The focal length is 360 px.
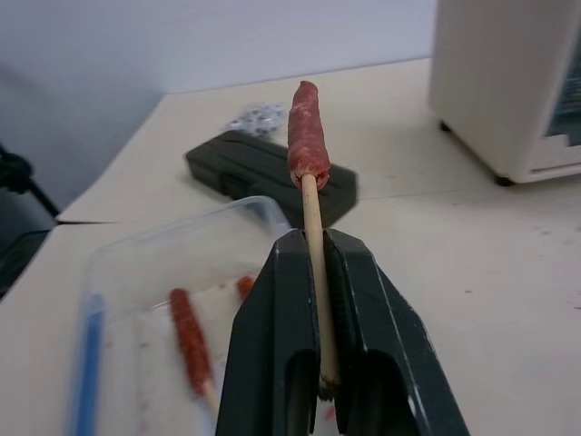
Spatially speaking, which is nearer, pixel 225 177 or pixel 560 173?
pixel 560 173

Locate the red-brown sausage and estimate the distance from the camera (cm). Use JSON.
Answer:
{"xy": [307, 133], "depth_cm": 13.9}

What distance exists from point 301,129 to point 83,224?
1.245ft

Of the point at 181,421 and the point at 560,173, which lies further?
the point at 560,173

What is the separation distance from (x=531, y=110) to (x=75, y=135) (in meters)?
0.856

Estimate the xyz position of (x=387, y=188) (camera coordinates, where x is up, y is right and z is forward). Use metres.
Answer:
(0.033, 0.108, 0.371)

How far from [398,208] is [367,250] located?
282 millimetres

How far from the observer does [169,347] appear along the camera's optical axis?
10.50 inches

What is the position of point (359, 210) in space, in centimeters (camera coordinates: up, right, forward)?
(1.0, 7.5, 35.3)

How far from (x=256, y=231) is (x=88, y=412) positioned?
163 mm

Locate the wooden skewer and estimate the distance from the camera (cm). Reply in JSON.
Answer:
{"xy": [314, 218], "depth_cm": 9.9}

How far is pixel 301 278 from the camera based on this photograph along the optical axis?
2.74 inches

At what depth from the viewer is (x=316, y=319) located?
62 millimetres

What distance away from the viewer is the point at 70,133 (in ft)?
2.649

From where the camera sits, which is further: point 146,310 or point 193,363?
point 146,310

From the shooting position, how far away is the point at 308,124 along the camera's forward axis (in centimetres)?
14.5

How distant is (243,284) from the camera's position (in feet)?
0.937

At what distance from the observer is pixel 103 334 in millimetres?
223

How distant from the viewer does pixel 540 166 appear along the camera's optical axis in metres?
0.288
